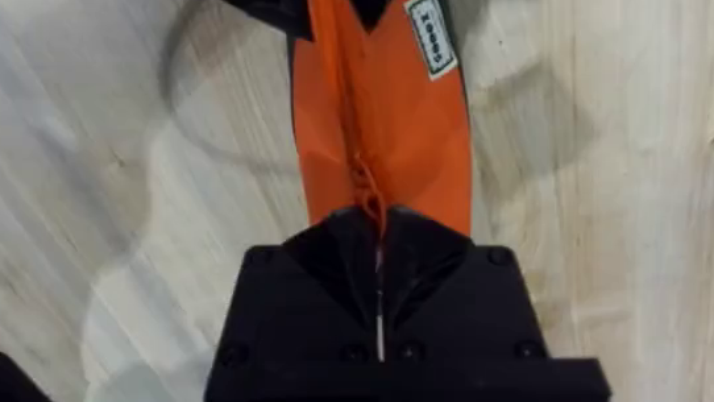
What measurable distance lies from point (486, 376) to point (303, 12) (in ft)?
0.498

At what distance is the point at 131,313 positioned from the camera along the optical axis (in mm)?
365

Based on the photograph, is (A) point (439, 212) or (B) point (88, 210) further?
(B) point (88, 210)

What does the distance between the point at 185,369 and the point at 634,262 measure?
13.78 inches

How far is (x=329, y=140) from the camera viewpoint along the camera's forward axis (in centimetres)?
20.5

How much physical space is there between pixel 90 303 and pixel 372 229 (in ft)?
0.885

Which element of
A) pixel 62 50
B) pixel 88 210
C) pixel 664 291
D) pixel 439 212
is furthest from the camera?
pixel 664 291

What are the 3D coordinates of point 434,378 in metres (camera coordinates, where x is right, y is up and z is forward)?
(0.017, -0.039, 0.106)

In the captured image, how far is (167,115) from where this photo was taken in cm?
28.5

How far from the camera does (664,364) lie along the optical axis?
0.383 m

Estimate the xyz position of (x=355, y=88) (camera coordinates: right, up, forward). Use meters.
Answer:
(-0.001, 0.045, 0.191)

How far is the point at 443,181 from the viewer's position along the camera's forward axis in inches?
8.44

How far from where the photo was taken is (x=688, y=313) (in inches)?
13.99

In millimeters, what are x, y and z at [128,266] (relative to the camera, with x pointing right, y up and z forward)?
(-158, -46, 343)

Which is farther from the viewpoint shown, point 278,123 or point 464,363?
point 278,123

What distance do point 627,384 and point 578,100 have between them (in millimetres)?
261

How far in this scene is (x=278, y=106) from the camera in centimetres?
28.0

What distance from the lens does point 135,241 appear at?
33.2 centimetres

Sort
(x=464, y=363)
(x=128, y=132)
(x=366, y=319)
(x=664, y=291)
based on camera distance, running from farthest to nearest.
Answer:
(x=664, y=291) → (x=128, y=132) → (x=366, y=319) → (x=464, y=363)

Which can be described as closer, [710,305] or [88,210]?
[88,210]

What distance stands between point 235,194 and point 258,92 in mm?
71

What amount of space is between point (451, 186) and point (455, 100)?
39mm

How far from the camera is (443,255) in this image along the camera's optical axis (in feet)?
0.548
